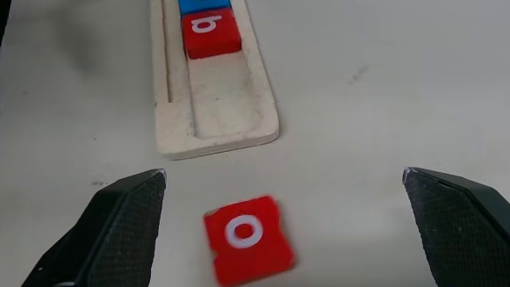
**will need to grip the red tile at (249, 245), how wide is it**
29 mm

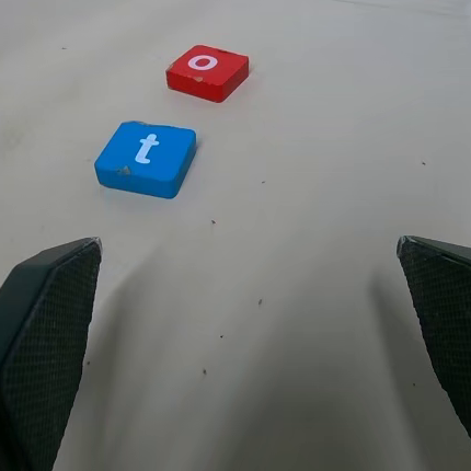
**will need to grip the blue block at (146, 158), how wide is it**
31 mm

